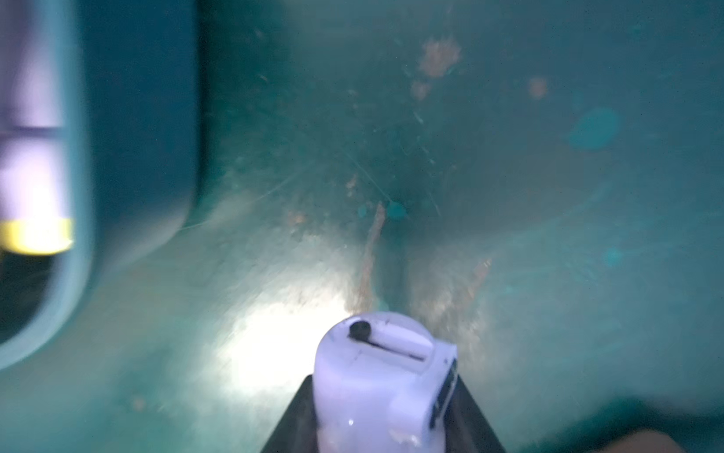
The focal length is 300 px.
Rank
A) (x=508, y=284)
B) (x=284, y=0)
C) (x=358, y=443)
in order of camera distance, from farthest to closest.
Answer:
1. (x=508, y=284)
2. (x=284, y=0)
3. (x=358, y=443)

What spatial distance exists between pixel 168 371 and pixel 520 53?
0.697 ft

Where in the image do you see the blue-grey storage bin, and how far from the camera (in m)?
[82,250], 0.077 m

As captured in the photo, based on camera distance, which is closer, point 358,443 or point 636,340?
point 358,443

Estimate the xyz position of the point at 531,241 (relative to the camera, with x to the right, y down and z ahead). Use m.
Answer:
(0.075, 0.006, 0.129)

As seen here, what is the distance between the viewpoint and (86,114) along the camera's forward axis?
2.81 inches

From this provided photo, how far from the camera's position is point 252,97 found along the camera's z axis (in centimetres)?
12.2

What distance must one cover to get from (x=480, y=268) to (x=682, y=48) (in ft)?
0.355

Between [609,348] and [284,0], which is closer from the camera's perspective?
[284,0]

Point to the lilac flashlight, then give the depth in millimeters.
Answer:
(380, 411), 71 millimeters

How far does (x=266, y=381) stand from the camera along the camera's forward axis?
152 mm

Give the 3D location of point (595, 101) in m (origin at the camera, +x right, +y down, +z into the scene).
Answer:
(0.093, -0.046, 0.116)

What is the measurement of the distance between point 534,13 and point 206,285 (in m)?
0.174

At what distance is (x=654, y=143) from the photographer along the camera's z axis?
118mm

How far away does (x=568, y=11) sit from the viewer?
0.359 ft

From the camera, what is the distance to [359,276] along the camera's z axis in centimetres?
13.7

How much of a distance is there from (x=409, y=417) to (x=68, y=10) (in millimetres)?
112

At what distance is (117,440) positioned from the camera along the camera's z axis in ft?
0.549

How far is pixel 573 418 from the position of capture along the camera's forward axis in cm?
14.8
